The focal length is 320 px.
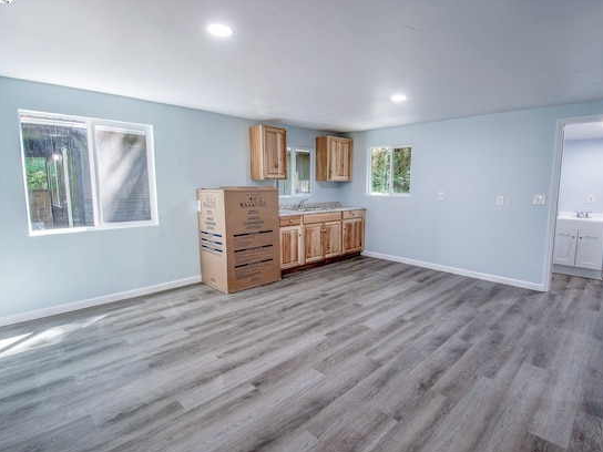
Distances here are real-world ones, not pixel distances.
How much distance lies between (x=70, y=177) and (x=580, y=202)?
7384mm

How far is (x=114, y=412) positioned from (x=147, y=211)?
266 centimetres

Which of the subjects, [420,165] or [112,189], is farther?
[420,165]

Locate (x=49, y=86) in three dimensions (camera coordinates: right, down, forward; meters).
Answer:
(-2.50, -1.39, 3.29)

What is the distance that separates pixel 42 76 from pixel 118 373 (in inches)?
108

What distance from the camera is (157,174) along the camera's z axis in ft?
13.3

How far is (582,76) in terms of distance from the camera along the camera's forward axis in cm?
266

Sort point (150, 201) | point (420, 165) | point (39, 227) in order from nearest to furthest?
point (39, 227) < point (150, 201) < point (420, 165)

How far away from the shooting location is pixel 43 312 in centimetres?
342

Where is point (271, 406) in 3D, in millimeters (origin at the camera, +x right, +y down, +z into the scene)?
(-188, 1140, 2026)

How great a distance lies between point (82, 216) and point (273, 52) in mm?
2851

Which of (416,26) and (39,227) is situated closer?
(416,26)

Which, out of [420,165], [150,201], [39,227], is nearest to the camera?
[39,227]

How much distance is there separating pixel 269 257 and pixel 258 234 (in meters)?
0.39

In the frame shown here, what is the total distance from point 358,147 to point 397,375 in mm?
4568

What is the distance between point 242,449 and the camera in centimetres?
171

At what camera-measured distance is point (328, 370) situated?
239cm

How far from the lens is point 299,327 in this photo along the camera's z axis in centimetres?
309

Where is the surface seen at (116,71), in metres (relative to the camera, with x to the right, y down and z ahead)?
(-1.59, -1.34, 2.84)

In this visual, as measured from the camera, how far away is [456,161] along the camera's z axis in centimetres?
469

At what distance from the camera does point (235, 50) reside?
233 centimetres

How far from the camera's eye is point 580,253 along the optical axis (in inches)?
180

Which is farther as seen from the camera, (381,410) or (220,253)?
(220,253)
